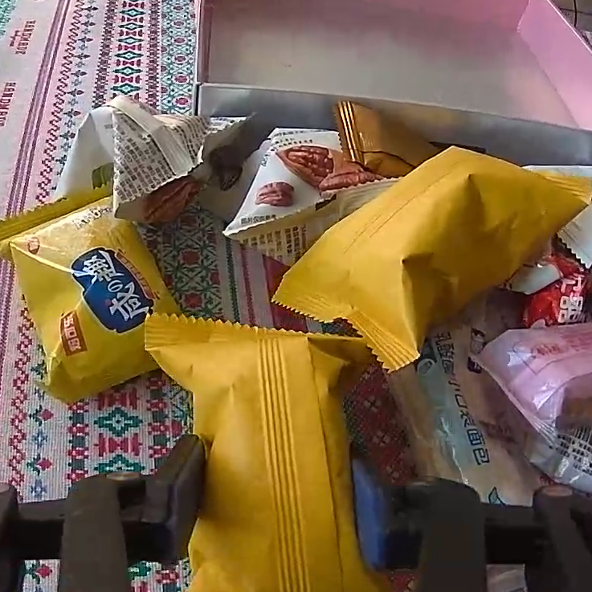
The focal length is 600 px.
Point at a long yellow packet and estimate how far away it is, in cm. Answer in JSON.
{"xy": [463, 219], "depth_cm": 19.4}
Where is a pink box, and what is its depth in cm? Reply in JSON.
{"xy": [467, 56], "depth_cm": 37.5}
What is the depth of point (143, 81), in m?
0.316
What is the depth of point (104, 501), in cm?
9.3
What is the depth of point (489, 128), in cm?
26.3
